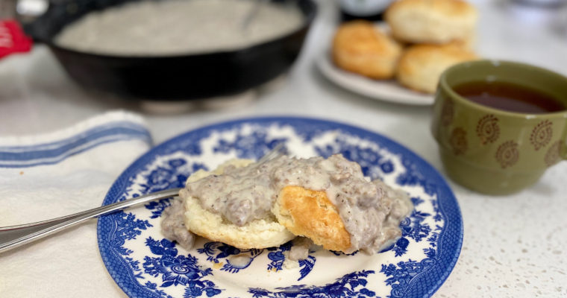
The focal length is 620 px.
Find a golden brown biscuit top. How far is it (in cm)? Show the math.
Location: (362, 39)
Opposite edges: (335, 33), (398, 46)
Size in the image = √((398 − 335)² + (46 − 33)²) = 64 px
Physical size ≈ 6.5 cm
Distance from the camera = focal length × physical size / size in the image = 620 × 6.5 / 64 = 63.0 cm
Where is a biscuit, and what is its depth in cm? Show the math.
Location: (230, 229)
Opposite edges: (179, 195), (280, 244)
Size in the image = √((280 − 179)² + (244 − 195)²) = 112 px
Physical size ≈ 7.0 cm
Distance from the camera = focal length × physical size / size in the image = 620 × 7.0 / 112 = 38.8 cm
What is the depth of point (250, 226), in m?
0.386
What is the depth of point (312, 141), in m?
0.509
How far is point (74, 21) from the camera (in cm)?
65.3
